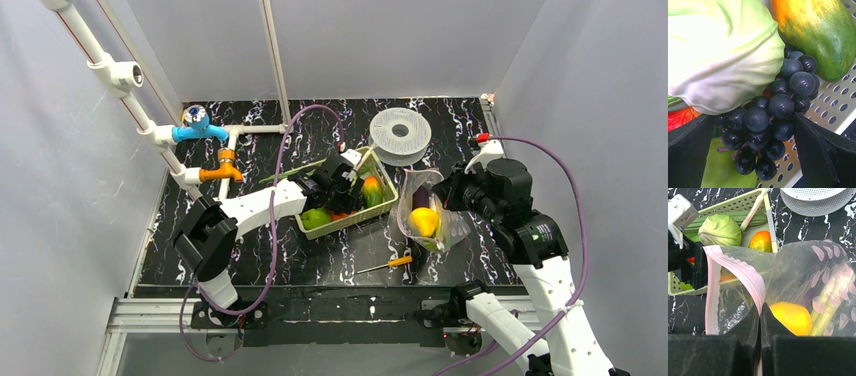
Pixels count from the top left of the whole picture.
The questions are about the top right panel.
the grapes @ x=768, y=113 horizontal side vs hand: right
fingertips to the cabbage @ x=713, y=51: 0.076m
